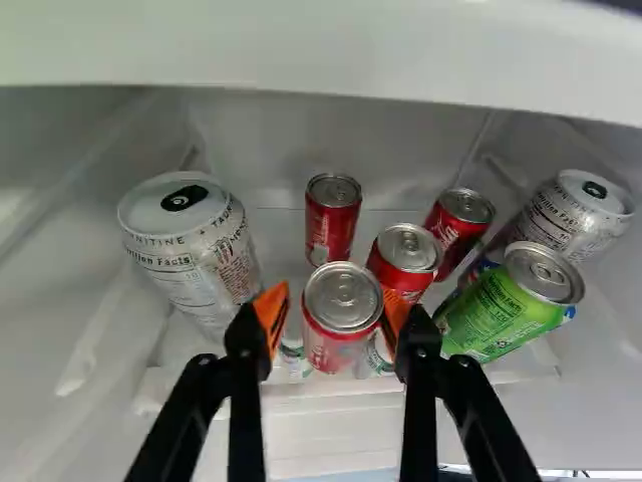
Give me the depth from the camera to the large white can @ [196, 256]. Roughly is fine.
13 centimetres
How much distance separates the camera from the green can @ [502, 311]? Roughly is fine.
17 centimetres
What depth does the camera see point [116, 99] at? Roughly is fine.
17 centimetres
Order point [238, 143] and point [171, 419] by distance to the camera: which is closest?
point [171, 419]
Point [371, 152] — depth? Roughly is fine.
34 centimetres
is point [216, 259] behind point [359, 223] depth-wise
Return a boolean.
false
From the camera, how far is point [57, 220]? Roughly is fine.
13 centimetres
